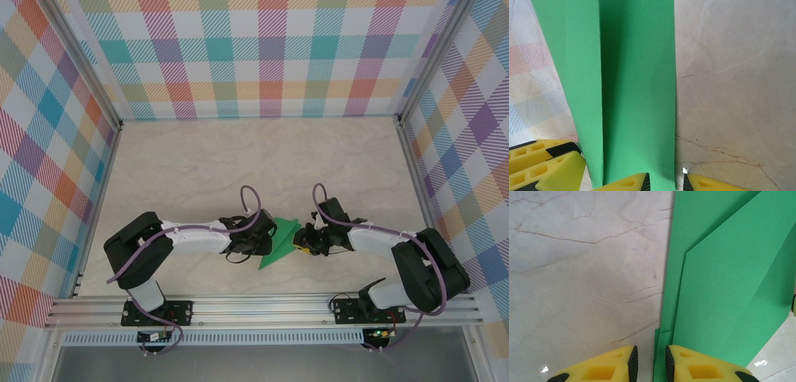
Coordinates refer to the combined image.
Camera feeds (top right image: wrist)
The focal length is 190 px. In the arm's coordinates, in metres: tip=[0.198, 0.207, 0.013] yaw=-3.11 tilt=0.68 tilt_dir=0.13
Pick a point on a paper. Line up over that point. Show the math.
Paper: at (636, 99)
Where the gripper would land: (672, 176)
Error right in the picture: about -0.018 m
Error up in the picture: about 0.039 m
Picture right, in the arm's axes = (cos(yaw), sin(yaw)) = (cos(-3.11), sin(-3.11)) = (-1.000, -0.032)
Picture up, in the arm's axes = (-sin(yaw), cos(yaw)) = (0.032, -1.000)
Move = error right * picture right + error up * picture up = -0.018 * (-1.000, -0.032) + 0.039 * (0.032, -1.000) = (0.019, -0.038) m
New position = tip + move = (0.198, 0.207) + (0.019, -0.038) = (0.217, 0.169) m
Distance to move = sqrt(0.019^2 + (-0.038)^2) = 0.042 m
Already lined up (within 0.02 m)? 0.042 >= 0.02, so no
